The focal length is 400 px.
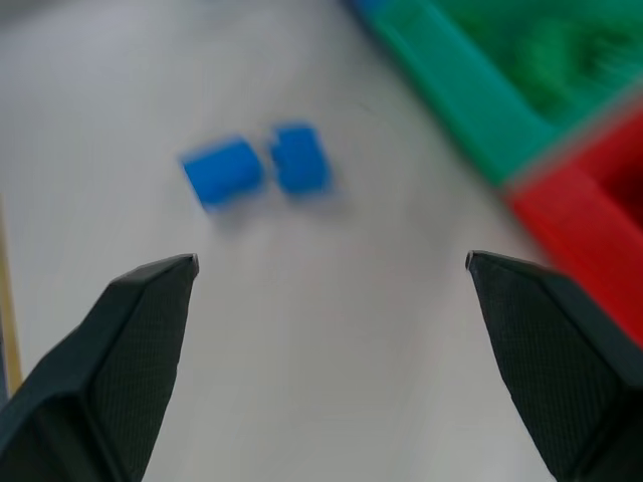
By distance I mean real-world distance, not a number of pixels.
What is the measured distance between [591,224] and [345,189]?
10.9 cm

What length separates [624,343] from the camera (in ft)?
0.20

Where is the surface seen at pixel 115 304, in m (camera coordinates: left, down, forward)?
(0.035, 0.011, 0.068)

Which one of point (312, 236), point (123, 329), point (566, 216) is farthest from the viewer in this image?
point (312, 236)

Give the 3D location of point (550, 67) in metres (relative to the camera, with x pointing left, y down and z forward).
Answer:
(-0.116, -0.086, 0.196)

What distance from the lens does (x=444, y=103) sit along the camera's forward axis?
19.2cm

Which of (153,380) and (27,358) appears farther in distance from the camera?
(27,358)

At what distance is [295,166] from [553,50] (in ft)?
0.48

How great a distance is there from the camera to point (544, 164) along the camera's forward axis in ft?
0.53

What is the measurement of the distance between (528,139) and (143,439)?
0.17 metres

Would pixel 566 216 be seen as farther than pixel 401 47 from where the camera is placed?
No

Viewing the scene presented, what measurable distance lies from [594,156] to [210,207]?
0.17 m

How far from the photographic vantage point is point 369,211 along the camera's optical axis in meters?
0.20

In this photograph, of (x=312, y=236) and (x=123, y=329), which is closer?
(x=123, y=329)

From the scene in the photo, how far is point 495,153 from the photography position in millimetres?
178

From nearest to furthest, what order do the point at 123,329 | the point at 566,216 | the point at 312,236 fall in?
the point at 123,329
the point at 566,216
the point at 312,236

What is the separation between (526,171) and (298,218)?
4.13 inches

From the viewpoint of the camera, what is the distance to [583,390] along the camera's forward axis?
61 millimetres

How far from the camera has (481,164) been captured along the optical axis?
18.5 cm

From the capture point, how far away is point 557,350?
0.218ft

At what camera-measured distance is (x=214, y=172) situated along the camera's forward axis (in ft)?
0.61

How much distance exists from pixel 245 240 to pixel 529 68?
0.17 m

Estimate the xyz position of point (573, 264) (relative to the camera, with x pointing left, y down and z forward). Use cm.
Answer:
(-10.2, 1.0, 15.6)
